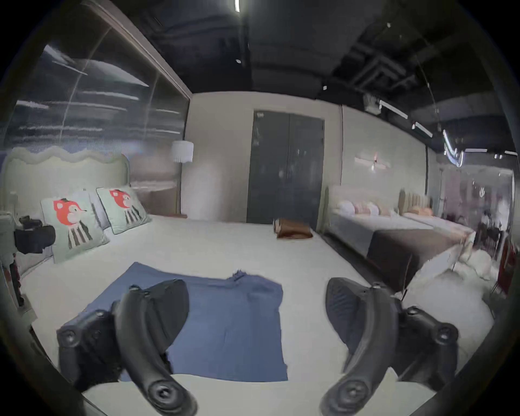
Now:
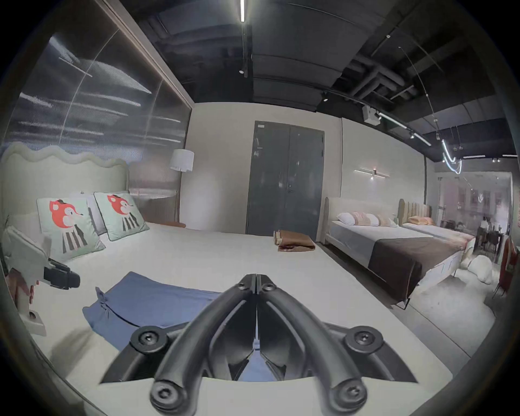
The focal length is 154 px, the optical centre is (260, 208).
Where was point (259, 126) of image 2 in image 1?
[259, 115]
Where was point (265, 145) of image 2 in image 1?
[265, 134]
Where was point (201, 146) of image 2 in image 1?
[201, 137]
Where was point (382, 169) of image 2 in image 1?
[382, 159]
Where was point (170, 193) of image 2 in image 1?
[171, 184]
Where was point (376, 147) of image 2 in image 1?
[377, 136]
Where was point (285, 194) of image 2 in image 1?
[285, 183]
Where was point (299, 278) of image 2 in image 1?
[296, 266]
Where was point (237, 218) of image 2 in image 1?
[238, 207]
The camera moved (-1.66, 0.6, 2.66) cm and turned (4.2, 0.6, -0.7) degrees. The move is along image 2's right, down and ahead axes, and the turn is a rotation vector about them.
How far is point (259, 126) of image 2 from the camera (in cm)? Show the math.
Same point in image 1: (259, 115)
Lens distortion: too large to triangulate
Depth by eye ~ 276.3 cm
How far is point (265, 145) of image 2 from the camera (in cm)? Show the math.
Same point in image 1: (265, 134)
Lens distortion: too large to triangulate
Depth by eye ~ 280.8 cm
